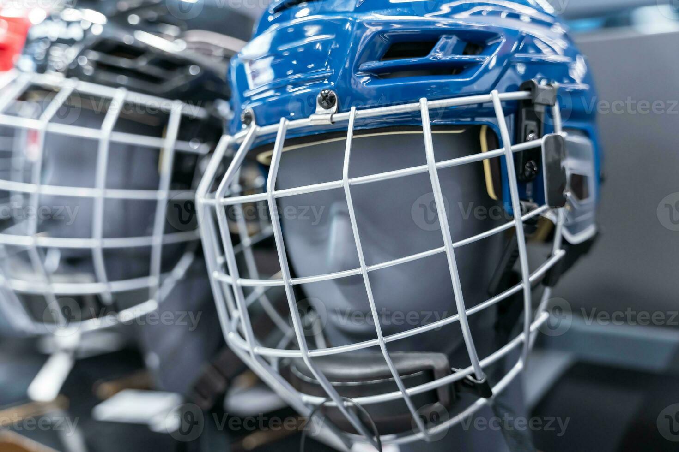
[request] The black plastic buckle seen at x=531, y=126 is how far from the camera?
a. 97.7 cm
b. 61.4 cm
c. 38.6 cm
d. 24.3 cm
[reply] c.
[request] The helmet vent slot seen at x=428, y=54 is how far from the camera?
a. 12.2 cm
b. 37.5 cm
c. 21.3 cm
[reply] b.
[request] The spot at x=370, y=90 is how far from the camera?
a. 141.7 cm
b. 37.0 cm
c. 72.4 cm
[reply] b.
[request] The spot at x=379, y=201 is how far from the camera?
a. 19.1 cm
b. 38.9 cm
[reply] b.
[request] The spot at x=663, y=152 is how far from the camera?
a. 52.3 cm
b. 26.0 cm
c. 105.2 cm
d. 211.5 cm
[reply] a.
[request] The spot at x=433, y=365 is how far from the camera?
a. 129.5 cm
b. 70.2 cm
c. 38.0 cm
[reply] c.
